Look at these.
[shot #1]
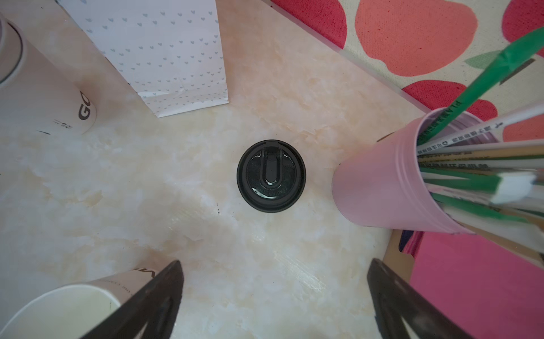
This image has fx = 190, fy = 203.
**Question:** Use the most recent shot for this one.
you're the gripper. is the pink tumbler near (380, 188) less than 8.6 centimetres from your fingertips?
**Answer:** nope

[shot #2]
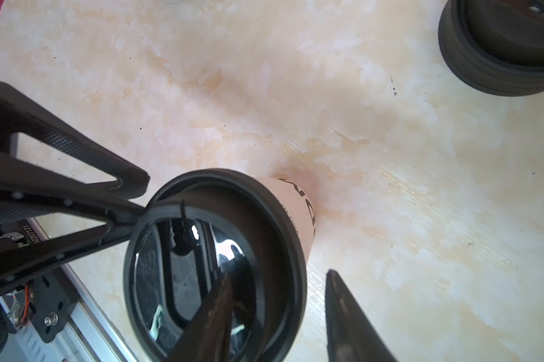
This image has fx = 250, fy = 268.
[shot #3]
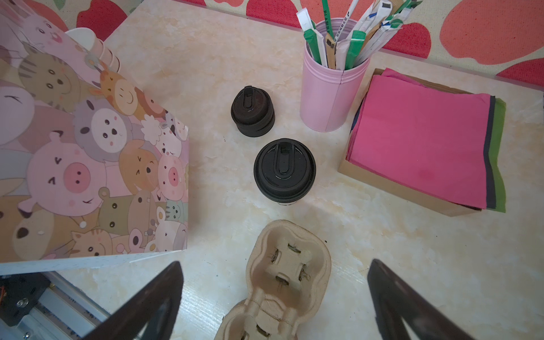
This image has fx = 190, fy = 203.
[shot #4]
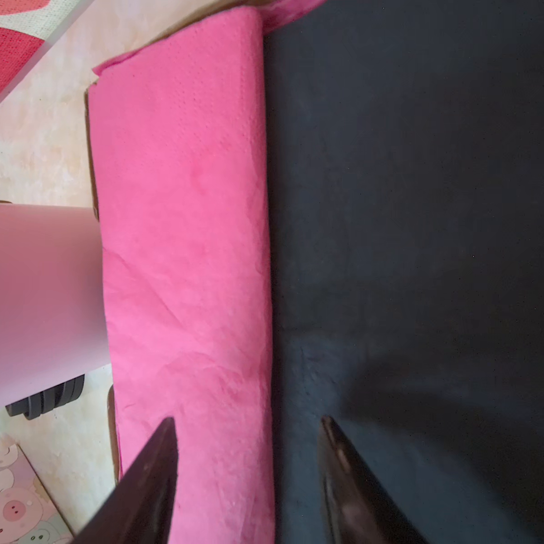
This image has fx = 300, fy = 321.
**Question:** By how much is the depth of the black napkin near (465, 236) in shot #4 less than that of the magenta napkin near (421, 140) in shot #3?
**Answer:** 26 centimetres

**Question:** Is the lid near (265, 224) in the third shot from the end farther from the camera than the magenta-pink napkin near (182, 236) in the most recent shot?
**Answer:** nope

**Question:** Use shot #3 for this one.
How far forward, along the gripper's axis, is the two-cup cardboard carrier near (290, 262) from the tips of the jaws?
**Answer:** about 14 centimetres

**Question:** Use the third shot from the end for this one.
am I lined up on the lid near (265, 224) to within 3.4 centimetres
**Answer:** yep

